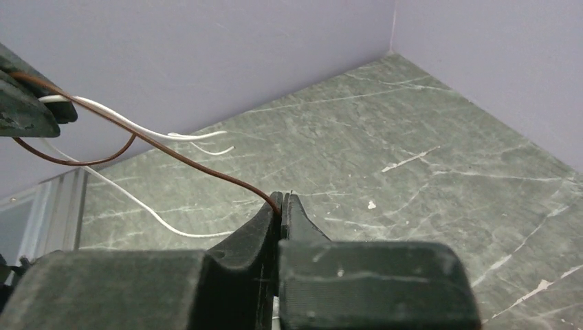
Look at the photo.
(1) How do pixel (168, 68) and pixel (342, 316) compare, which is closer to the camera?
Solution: Pixel (342, 316).
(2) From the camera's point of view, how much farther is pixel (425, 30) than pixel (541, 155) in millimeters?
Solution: 146 mm.
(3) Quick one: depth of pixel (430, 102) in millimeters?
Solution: 549 mm.
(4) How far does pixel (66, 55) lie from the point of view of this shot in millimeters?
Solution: 457 mm.
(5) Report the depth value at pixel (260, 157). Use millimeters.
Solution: 530 mm.
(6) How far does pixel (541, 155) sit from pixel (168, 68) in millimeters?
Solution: 616 mm.
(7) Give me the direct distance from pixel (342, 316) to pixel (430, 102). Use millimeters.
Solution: 588 mm.
